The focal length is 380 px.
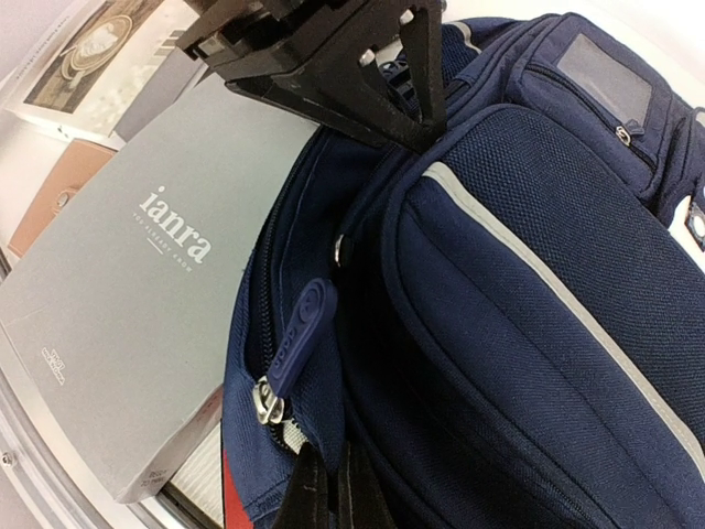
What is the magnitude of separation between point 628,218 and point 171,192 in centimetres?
23.0

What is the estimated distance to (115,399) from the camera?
153 millimetres

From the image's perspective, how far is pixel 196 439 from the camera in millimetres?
175

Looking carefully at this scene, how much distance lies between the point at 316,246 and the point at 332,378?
5.3 cm

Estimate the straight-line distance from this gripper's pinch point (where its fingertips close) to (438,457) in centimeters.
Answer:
3.4

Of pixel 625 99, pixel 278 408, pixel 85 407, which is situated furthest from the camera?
pixel 625 99

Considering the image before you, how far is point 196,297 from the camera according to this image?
0.174 m

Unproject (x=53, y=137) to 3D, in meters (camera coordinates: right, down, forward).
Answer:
(-0.270, -0.119, 0.267)

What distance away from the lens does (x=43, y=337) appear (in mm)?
163

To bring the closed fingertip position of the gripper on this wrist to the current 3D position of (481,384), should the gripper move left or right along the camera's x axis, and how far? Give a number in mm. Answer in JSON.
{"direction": "right", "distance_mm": 40}

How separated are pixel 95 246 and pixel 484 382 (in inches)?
8.05

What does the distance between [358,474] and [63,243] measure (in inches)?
8.33

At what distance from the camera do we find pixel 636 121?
18.4 cm

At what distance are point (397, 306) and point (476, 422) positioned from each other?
0.046 meters

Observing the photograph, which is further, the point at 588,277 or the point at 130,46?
the point at 130,46

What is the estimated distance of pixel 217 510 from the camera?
0.562ft

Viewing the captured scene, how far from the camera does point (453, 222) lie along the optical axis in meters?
0.129

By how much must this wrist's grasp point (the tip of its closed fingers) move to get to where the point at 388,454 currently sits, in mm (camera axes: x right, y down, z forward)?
(12, 9, 17)

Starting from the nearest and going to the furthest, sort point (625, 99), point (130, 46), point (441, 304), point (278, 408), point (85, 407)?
1. point (278, 408)
2. point (441, 304)
3. point (85, 407)
4. point (625, 99)
5. point (130, 46)

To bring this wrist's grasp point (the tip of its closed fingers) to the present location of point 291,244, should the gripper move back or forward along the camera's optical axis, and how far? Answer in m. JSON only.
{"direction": "forward", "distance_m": 0.032}

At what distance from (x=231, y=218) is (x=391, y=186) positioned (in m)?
0.089

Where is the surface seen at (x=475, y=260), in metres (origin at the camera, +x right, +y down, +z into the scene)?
(0.045, -0.002, 0.125)

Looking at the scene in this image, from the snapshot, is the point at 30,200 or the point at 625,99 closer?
the point at 625,99

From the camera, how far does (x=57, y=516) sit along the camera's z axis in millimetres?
155

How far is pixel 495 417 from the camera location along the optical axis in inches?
4.12

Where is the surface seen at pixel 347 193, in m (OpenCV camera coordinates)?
(0.001, -0.029, 0.149)

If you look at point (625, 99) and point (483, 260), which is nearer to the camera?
point (483, 260)
